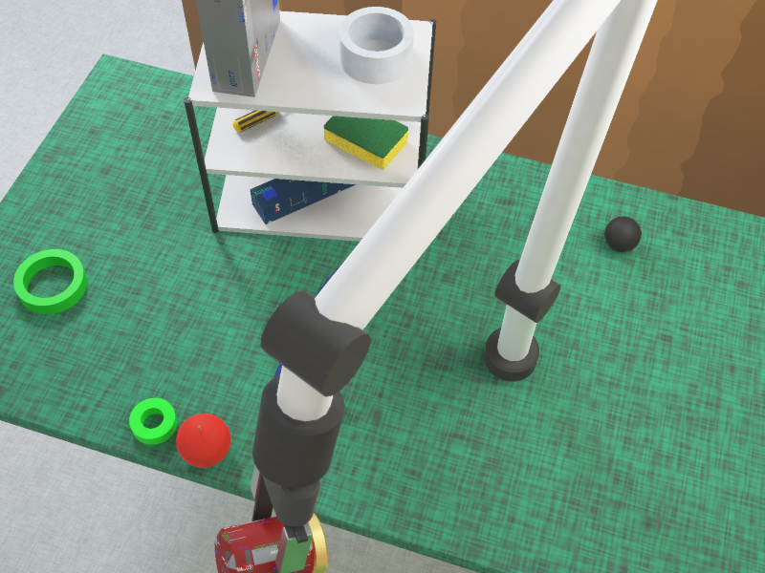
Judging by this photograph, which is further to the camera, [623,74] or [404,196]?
[623,74]

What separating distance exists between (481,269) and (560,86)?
1.909ft

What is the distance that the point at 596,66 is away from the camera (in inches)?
38.64

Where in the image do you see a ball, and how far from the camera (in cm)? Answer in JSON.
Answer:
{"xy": [622, 234], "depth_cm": 149.0}

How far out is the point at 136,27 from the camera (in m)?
3.09

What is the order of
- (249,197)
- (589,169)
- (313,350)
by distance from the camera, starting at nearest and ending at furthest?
1. (313,350)
2. (589,169)
3. (249,197)

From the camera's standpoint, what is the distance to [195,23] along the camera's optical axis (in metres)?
2.09

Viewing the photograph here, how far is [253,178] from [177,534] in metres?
0.97

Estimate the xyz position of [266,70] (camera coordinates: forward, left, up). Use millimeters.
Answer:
(1333, 161, 299)

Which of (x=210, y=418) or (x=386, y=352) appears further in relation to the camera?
(x=386, y=352)

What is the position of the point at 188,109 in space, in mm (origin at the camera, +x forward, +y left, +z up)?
(1306, 262, 240)

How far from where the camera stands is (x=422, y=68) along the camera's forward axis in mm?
1340

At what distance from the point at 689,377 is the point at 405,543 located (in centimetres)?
48.7

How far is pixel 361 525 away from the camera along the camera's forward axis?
1.28m

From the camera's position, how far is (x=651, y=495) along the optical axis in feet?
4.29

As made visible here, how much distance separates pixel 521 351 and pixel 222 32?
59.2 centimetres

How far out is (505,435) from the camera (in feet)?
4.44

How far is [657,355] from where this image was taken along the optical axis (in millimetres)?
1430

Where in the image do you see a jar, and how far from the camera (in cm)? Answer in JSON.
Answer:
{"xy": [262, 547], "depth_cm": 93.7}
